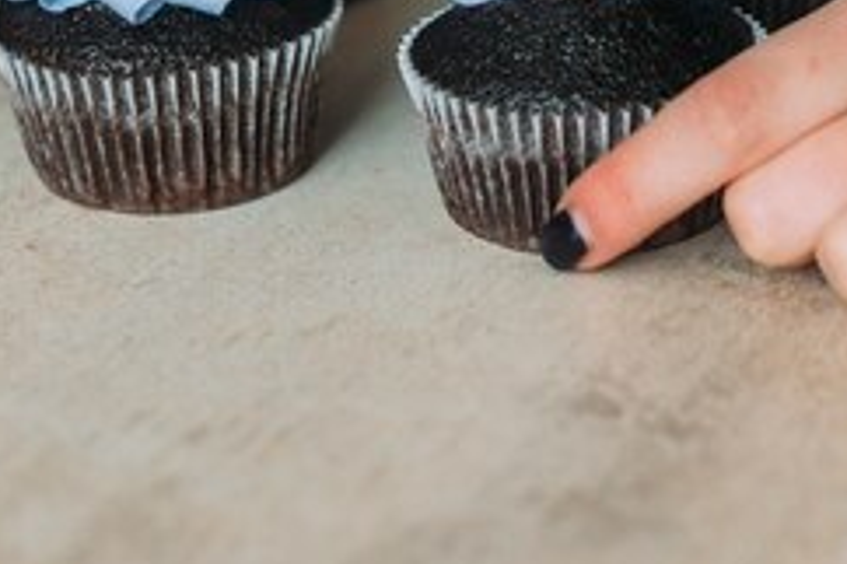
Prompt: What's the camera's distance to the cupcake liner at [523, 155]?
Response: 84.1 cm

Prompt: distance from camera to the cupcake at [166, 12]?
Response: 87.8 cm

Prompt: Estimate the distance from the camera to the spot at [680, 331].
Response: 81.3 cm

